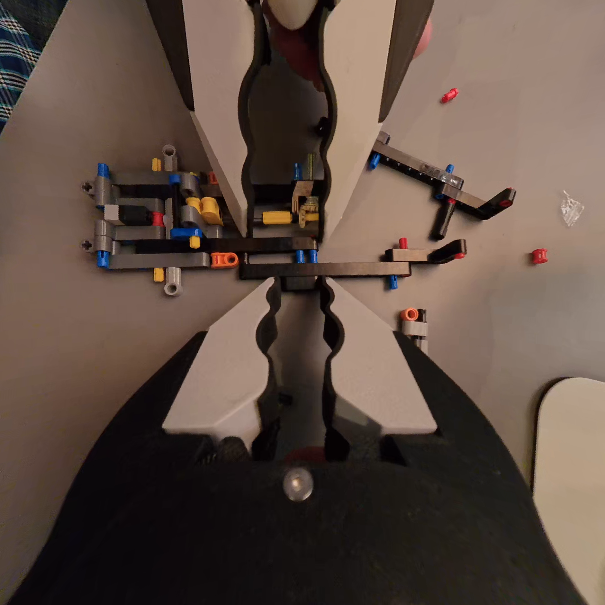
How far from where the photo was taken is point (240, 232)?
0.15 metres

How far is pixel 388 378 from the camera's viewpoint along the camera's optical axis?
0.249 feet

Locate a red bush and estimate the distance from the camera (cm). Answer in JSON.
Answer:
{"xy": [539, 256], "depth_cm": 16.7}

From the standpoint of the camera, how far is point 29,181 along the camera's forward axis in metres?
0.15

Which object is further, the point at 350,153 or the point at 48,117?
the point at 48,117

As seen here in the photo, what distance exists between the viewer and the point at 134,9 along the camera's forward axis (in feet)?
0.58

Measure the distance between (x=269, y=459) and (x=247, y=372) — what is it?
3.49 inches

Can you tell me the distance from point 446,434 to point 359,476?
0.086 ft

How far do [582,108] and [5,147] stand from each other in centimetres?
39.3

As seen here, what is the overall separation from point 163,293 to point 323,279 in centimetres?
9.3

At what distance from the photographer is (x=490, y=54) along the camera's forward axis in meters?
0.20

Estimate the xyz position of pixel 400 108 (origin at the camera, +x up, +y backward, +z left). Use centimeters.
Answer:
(13.6, -18.3, -6.8)

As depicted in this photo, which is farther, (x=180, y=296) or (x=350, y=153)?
(x=180, y=296)

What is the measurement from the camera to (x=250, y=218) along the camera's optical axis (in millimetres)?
141

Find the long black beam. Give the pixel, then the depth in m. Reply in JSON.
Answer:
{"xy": [353, 270], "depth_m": 0.153}

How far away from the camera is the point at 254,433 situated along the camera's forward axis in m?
0.07

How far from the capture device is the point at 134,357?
142 millimetres

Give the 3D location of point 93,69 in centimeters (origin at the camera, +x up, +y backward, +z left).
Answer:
(15.0, -16.6, 13.5)

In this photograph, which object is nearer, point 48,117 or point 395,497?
point 395,497
